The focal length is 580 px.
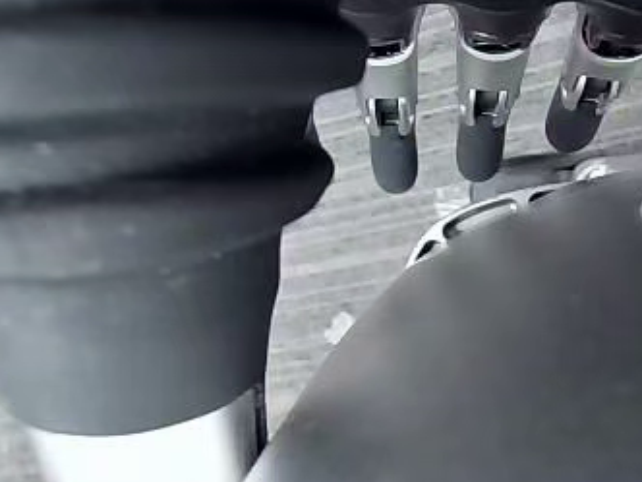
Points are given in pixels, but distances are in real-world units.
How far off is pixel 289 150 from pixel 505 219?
8.6cm

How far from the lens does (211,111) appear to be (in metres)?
0.048

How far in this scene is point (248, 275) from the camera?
0.058 meters

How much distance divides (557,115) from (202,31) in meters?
0.171

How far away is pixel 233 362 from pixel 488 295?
0.051 meters

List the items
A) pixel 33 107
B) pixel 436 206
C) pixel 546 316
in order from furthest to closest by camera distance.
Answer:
pixel 436 206, pixel 546 316, pixel 33 107

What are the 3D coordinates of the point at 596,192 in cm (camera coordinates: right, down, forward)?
(6.5, -1.2, 13.6)

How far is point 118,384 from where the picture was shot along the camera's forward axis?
0.057m

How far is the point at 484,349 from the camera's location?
8.0 centimetres

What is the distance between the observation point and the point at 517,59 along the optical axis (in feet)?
0.548

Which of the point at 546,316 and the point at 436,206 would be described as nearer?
the point at 546,316

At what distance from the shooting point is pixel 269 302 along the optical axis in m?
0.067

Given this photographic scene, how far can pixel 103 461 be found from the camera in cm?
6.2

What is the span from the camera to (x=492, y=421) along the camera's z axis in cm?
6.5

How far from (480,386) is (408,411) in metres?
0.010

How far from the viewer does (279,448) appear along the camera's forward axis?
73 millimetres

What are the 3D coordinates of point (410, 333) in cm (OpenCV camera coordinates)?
(1.4, 1.5, 9.2)

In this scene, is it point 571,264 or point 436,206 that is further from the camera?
point 436,206

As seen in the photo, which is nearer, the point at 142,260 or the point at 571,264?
the point at 142,260

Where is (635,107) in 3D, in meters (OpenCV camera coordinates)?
(0.315, -0.135, 0.583)

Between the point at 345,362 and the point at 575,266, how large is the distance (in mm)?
42

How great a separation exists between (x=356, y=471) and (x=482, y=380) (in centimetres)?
2.1

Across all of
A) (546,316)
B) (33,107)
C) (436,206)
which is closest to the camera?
(33,107)
